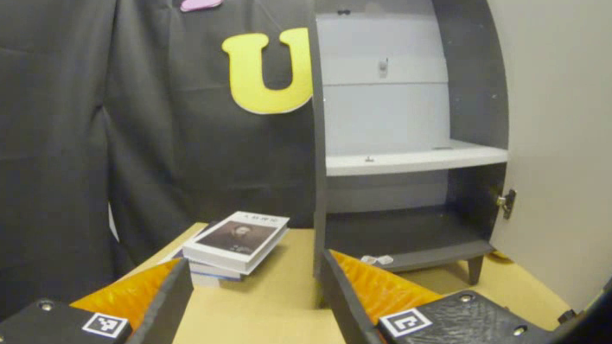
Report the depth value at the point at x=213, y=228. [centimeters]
67.7 centimeters

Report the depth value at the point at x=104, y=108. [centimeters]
84.7 centimeters

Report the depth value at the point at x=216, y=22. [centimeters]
83.3 centimeters

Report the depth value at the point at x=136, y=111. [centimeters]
86.7 centimeters

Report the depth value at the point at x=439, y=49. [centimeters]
65.4 centimeters

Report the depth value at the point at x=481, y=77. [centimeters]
49.4 centimeters

